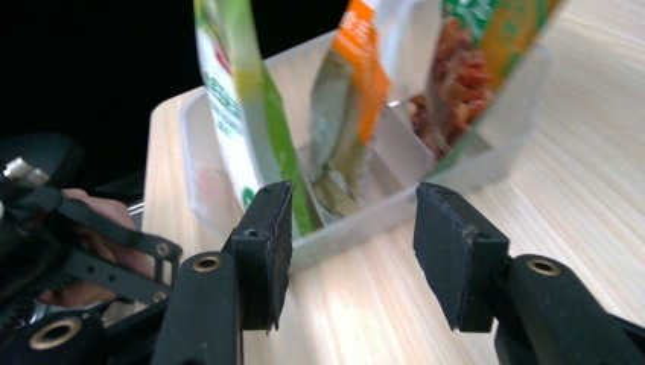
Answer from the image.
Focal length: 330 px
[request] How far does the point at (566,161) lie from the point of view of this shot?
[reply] 256 mm.
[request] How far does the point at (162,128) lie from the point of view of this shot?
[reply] 413 mm.
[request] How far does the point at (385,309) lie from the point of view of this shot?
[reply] 223 mm.
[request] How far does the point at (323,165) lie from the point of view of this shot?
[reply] 233 mm.
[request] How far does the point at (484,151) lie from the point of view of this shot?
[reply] 279 mm.
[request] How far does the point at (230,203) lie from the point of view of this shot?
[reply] 265 mm.
